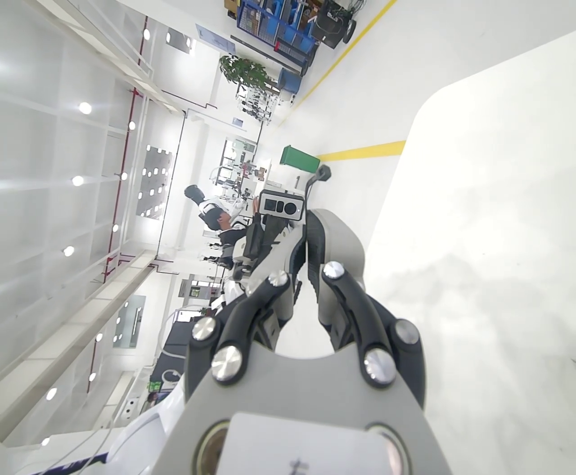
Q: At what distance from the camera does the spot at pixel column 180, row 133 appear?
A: Around 6.76 m
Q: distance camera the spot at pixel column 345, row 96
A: Around 2.40 m
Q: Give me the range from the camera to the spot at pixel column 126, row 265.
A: Around 6.30 m
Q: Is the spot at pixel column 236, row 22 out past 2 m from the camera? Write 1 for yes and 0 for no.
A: 1
